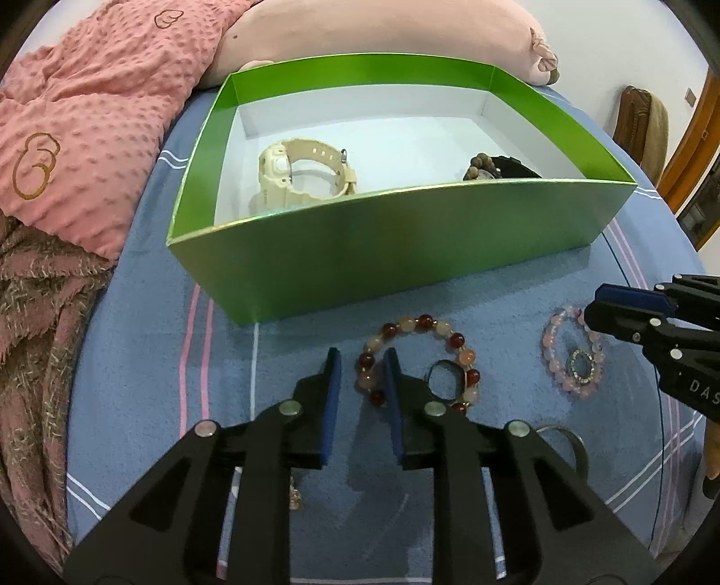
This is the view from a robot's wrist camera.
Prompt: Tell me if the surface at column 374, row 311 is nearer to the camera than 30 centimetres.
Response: Yes

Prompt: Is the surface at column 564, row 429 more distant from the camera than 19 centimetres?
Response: No

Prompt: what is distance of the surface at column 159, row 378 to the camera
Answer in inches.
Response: Approx. 4.7 inches

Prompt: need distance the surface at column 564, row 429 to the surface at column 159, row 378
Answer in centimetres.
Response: Approx. 22.5 centimetres

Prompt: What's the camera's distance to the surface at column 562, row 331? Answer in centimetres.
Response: Approx. 13.6 centimetres

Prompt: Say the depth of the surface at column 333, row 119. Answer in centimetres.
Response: Approx. 23.5 centimetres

